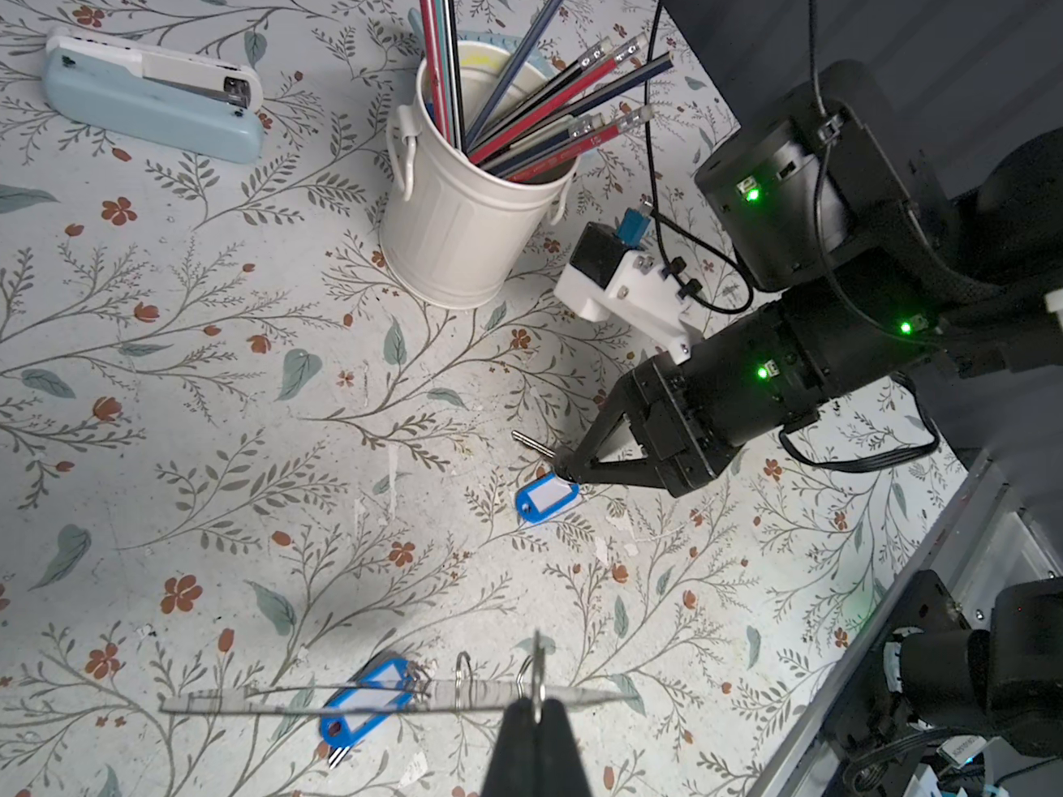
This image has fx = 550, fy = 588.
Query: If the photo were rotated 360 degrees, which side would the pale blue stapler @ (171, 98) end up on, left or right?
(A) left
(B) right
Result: A
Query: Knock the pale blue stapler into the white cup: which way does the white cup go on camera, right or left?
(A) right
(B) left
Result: A
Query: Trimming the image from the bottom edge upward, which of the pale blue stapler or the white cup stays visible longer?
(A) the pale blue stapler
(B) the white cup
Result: A
